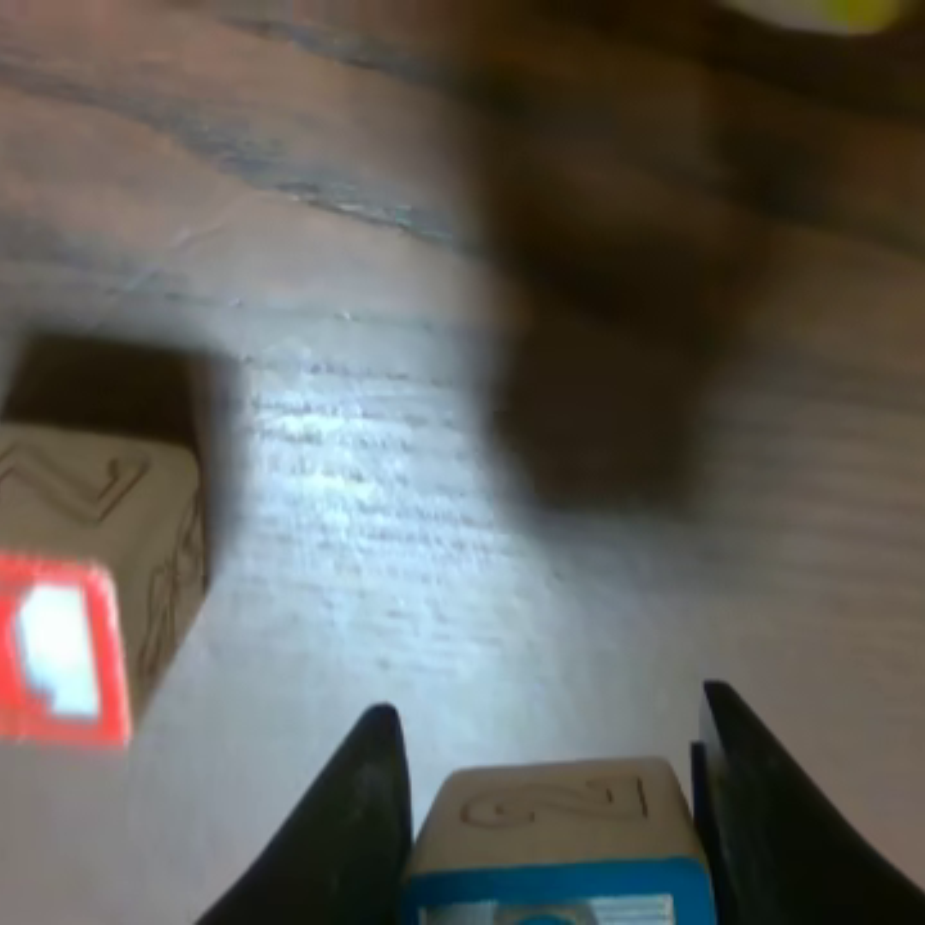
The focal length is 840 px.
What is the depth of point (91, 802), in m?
0.159
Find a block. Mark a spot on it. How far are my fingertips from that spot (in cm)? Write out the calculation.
Where the fingertips would meet: pixel (524, 765), depth ≈ 9.5 cm
Block: pixel (561, 844), depth ≈ 7.9 cm
Ahead = object depth − fingertip depth = 7.9 − 9.5 = -1.6 cm
Right of the fingertips ≈ 0.4 cm
Down from the fingertips ≈ 0.2 cm
Total distance = √(ahead² + right² + down²) = √((-1.6)² + 0.4² + 0.2²) = 1.7 cm
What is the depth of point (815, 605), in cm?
13.7
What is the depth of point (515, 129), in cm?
10.1
